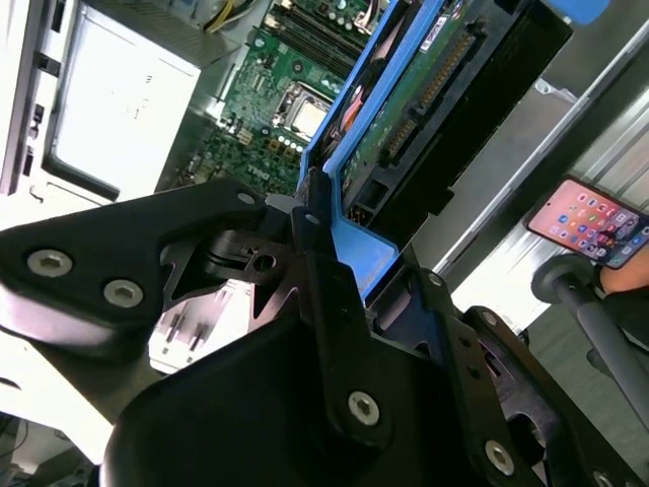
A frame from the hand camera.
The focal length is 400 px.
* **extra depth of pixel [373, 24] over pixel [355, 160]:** 209mm
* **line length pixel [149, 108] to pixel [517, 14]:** 251mm
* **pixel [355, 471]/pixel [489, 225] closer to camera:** pixel [355, 471]
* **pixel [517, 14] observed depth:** 105mm
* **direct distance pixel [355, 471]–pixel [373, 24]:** 376mm
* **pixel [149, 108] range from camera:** 282mm
